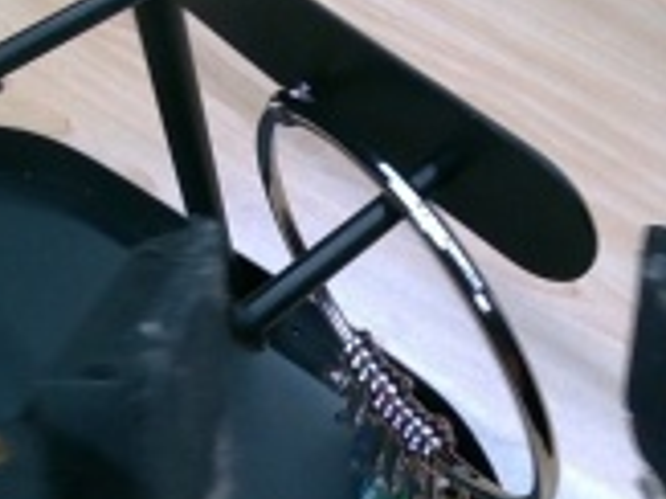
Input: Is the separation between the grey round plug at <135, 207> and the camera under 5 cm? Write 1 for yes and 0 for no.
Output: no grey round plug visible
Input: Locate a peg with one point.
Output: <320, 267>
